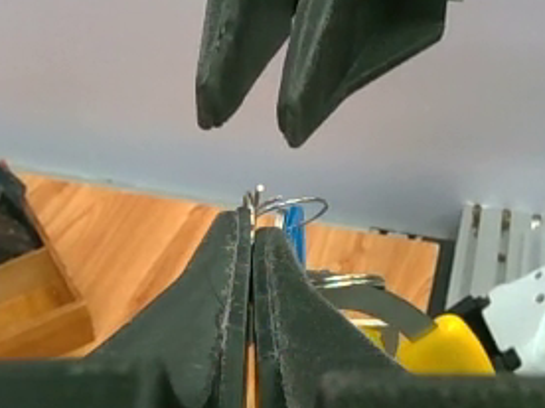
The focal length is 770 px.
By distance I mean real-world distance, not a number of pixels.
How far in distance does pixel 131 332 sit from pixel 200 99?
0.276 feet

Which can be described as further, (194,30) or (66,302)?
(194,30)

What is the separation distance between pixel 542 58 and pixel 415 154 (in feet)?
0.538

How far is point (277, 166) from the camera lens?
0.865m

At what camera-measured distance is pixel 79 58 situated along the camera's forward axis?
849mm

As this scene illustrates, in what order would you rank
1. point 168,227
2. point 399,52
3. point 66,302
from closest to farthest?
point 399,52, point 66,302, point 168,227

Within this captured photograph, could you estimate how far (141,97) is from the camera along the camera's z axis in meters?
0.858

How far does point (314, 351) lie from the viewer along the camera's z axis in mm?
86

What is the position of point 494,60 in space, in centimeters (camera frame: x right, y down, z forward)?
(20.8, -13.5, 71.7)

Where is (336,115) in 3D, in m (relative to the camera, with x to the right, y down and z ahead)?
(0.067, -0.094, 0.806)

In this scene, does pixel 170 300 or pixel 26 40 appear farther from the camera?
pixel 26 40

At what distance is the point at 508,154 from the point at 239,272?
0.708 m

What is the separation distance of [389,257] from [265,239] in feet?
2.124

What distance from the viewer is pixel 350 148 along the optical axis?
0.824 m

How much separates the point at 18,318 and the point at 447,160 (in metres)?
0.448

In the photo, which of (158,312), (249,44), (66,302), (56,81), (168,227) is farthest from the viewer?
(56,81)

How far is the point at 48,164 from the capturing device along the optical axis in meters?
0.964

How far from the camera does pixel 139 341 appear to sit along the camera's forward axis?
8.7 centimetres

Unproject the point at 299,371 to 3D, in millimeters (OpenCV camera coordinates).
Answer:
(3, 17, 79)

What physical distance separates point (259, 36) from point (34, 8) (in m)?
0.715

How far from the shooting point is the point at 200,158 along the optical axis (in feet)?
2.912

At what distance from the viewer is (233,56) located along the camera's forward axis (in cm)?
16.9

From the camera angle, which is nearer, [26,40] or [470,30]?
[470,30]
